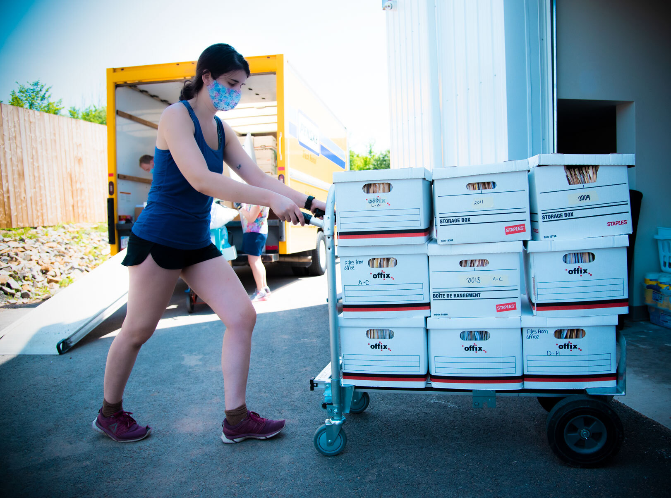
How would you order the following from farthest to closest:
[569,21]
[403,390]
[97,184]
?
1. [97,184]
2. [569,21]
3. [403,390]

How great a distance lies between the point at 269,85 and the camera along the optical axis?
7566 mm

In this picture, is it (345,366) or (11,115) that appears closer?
(345,366)

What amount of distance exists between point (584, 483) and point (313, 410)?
151 centimetres

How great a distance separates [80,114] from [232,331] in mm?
37477

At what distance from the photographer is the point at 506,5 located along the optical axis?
3.84 meters

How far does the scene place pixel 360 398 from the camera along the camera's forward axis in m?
2.68

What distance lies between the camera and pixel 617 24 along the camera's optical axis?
170 inches

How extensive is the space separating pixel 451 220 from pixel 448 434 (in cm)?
122

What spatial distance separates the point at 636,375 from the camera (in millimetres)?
3020

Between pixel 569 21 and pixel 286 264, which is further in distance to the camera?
pixel 286 264

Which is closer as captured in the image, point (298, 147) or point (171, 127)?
point (171, 127)

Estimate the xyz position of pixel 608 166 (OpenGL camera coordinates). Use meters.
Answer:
(1.27, 0.39, -2.02)

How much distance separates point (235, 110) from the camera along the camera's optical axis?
9023 millimetres

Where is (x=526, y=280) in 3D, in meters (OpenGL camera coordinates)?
(1.00, -0.16, -2.26)

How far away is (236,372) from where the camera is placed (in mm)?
2328

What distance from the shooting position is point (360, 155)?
30859mm

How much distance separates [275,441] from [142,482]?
26.4 inches

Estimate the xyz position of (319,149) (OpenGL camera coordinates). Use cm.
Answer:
(-32, 206, -895)

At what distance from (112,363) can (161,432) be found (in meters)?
0.53

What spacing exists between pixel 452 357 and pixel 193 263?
4.76ft

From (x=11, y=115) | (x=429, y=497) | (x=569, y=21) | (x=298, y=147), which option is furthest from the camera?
(x=11, y=115)

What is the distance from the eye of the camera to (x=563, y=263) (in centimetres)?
204
